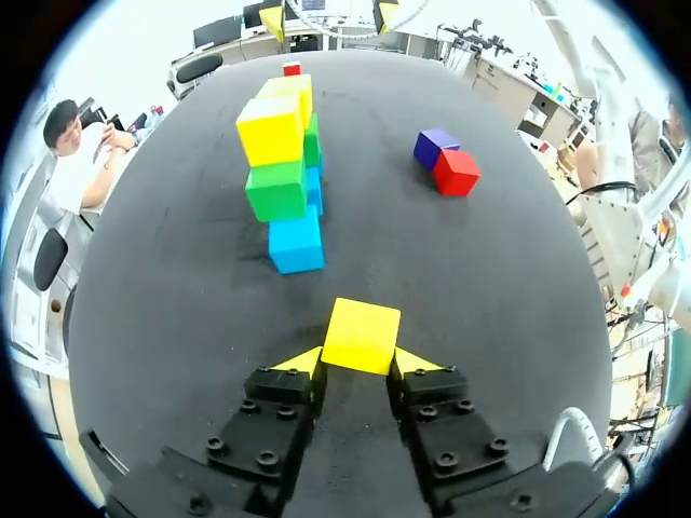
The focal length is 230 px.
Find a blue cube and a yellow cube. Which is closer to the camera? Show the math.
Blue cube: pixel (296, 250), depth: about 12.6 cm
Yellow cube: pixel (363, 329), depth: about 10.1 cm
Compare the depths: 10.1 < 12.6
Closer: yellow cube
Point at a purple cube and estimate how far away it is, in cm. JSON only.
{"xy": [433, 140], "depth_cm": 17.9}
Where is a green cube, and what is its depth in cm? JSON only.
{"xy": [276, 186], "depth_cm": 10.5}
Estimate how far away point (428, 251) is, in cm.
16.3
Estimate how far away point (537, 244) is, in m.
0.177
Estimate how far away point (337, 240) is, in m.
0.162
